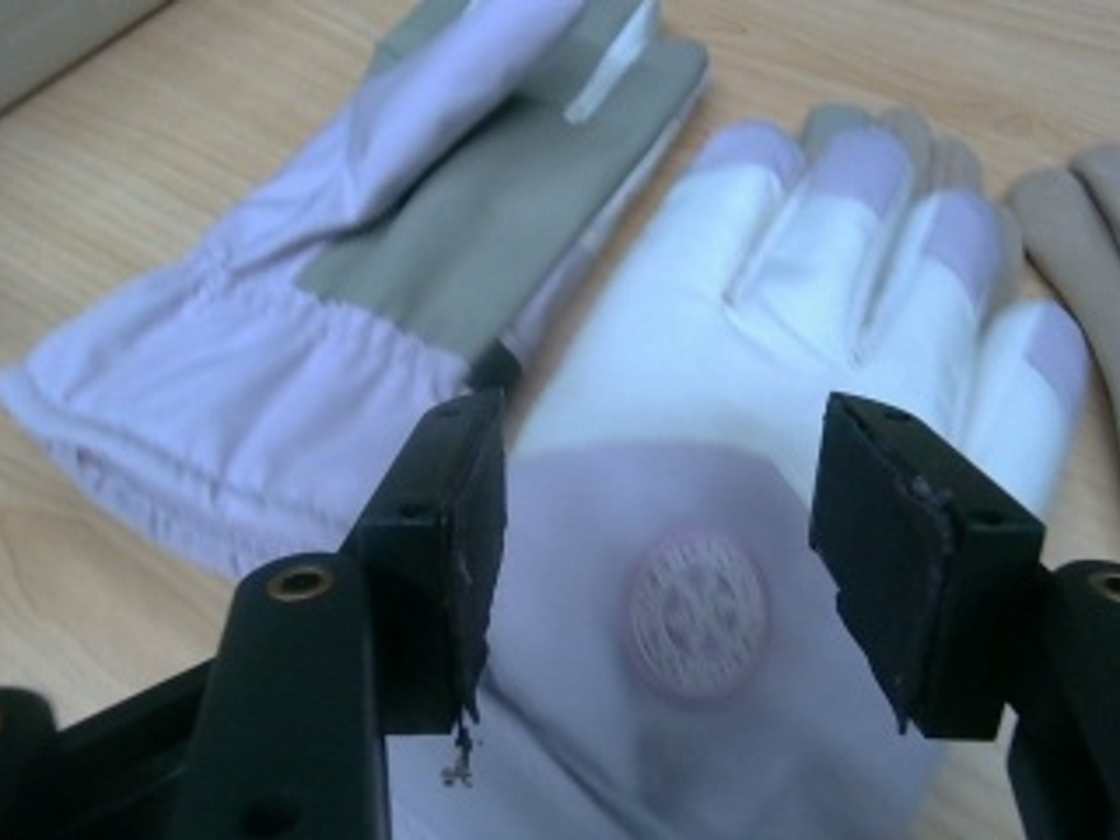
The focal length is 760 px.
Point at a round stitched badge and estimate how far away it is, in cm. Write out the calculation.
Location: (698, 603)
Edge pixels: (696, 537), (696, 698)
Size in pixels = 698 - 537 = 161 px
Real size: about 2.9 cm
Depth = focal length * real size / size in pixels = 760 * 2.9 / 161 = 13.7 cm
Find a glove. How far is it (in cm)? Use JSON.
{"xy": [225, 397], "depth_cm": 17.2}
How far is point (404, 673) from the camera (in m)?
0.07
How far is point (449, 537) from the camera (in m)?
0.07
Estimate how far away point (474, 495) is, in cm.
8.3
